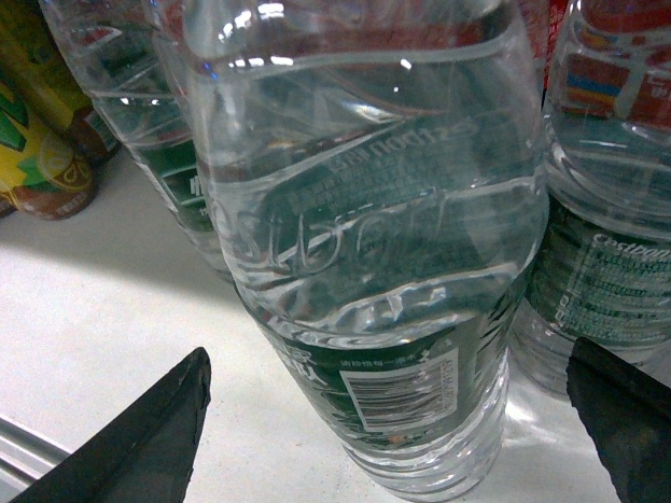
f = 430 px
Who's farther from the camera here, the spot at [588, 195] or the spot at [101, 210]? Answer: the spot at [101, 210]
Who's farther from the camera here, the spot at [414, 424] or the spot at [116, 183]? Answer: the spot at [116, 183]
distance from the spot at [340, 415] to the spot at [476, 345]? No need to be exact. Answer: 3 cm
the spot at [476, 345] further than 20 cm from cam Answer: no
